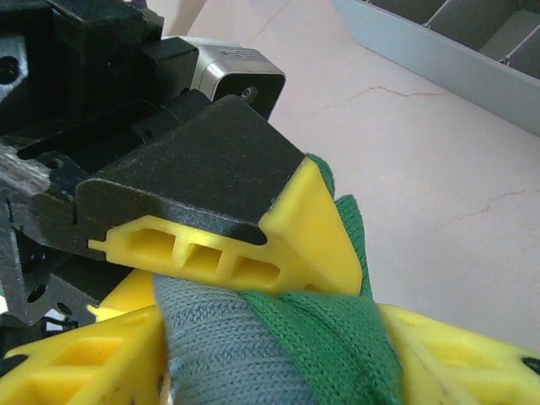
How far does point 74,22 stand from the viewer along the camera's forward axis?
0.07 meters

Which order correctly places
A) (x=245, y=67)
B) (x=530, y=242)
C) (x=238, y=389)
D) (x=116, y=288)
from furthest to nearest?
(x=530, y=242) → (x=245, y=67) → (x=116, y=288) → (x=238, y=389)

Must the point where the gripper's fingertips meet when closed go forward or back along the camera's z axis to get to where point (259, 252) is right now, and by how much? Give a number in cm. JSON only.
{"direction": "back", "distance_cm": 1.9}

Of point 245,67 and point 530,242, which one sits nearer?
point 245,67

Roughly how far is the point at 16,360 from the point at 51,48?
66mm

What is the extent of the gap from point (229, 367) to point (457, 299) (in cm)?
22.5

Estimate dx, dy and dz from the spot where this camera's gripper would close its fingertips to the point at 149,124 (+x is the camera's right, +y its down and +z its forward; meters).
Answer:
(-0.036, -0.057, 0.003)

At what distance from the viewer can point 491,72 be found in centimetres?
20.0

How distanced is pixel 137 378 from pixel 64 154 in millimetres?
54

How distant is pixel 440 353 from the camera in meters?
0.07

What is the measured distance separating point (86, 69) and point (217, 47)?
8.2 centimetres

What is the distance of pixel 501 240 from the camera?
0.754ft

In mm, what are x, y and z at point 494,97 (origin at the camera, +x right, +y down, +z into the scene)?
(157, -73, 228)

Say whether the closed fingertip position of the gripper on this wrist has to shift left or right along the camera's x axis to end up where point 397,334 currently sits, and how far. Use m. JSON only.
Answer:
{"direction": "right", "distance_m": 0.027}

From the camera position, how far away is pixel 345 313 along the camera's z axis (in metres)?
0.07

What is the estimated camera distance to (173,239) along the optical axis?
8.0 centimetres

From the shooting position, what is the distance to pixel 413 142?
287mm

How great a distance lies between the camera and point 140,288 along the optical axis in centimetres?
9.3

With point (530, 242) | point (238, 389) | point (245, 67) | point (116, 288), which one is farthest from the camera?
point (530, 242)

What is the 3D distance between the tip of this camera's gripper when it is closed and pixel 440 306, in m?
0.20

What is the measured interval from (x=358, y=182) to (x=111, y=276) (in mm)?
253

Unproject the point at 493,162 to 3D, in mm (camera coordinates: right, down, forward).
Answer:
(168, -30, 246)

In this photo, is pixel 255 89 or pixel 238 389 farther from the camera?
pixel 255 89

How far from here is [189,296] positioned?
78 millimetres

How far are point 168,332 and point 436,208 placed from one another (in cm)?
24.3

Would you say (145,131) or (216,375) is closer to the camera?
(216,375)

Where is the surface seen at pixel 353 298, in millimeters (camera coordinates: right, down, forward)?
(20, 23, 80)
